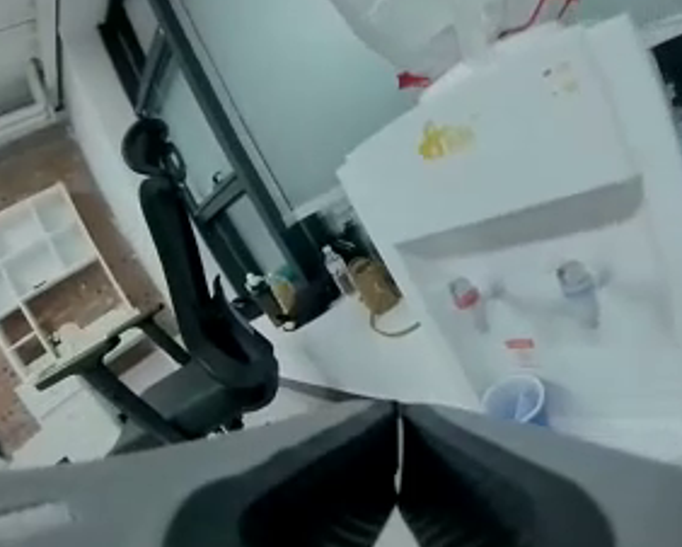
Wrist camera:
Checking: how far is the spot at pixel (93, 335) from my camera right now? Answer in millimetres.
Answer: I'd say 2609 millimetres.
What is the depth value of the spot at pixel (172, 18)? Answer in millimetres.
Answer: It's 1445 millimetres away.
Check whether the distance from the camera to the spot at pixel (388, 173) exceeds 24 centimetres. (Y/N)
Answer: Y
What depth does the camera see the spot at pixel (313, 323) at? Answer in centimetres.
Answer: It's 152.7 centimetres away.
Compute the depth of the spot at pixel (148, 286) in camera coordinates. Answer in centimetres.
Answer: I'd estimate 313.7 centimetres.
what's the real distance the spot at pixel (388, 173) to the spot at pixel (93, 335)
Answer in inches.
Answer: Straight line: 120.2 inches.
